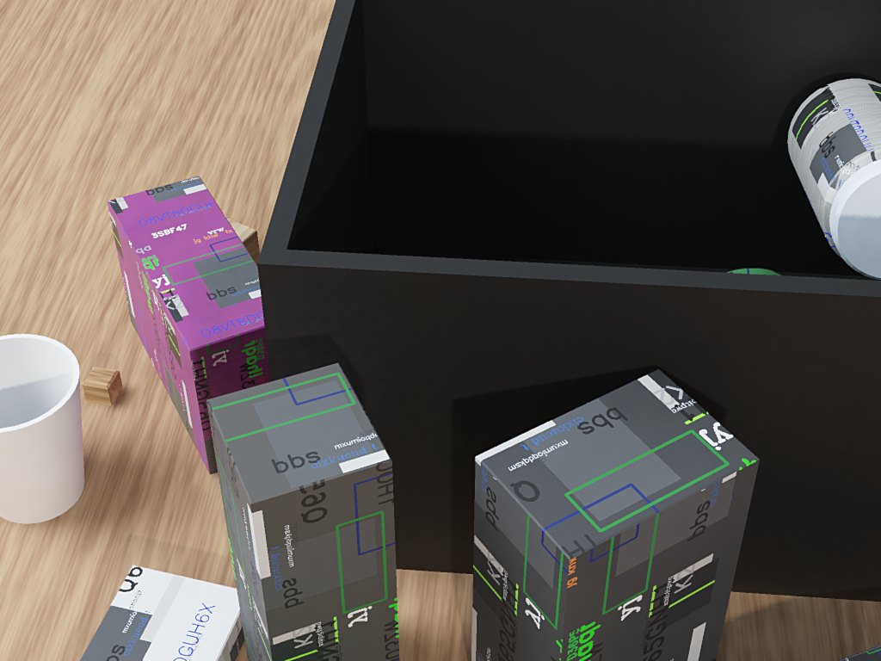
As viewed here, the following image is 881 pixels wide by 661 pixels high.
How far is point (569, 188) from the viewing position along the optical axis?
3.150 feet

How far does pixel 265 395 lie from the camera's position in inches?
24.49

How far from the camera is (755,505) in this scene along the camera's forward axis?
73.4 centimetres

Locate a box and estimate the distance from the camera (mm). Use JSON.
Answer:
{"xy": [308, 519], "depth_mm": 595}

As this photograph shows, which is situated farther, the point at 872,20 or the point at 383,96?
the point at 383,96

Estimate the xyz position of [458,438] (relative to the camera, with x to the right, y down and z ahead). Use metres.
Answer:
(0.010, 0.056, 0.720)

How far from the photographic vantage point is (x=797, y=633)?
0.761 meters

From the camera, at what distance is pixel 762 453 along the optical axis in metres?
0.707

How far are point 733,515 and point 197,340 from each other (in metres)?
0.320

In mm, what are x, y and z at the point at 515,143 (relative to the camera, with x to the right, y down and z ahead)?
(51, -127, 939)

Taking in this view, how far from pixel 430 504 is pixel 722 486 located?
7.53 inches

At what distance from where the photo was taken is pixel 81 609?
0.774 metres

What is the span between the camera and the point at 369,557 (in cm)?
62.8

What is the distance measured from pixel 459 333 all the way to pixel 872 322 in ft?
0.635

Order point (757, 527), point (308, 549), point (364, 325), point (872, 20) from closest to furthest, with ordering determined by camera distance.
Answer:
1. point (308, 549)
2. point (364, 325)
3. point (757, 527)
4. point (872, 20)

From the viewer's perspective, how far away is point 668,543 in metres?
0.621

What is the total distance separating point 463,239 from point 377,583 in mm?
402

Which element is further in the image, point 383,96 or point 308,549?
point 383,96
